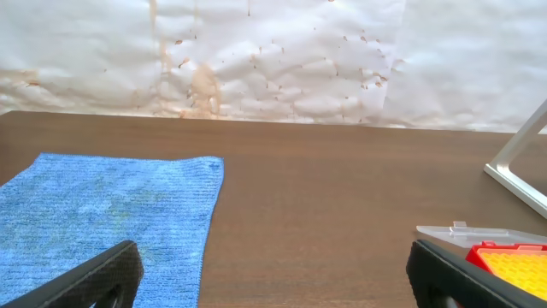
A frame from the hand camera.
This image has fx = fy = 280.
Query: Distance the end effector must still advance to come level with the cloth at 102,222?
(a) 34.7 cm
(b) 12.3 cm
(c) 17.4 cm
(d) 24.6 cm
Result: c
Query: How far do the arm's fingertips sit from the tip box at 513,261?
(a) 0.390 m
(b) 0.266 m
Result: b
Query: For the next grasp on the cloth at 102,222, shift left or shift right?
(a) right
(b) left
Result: b
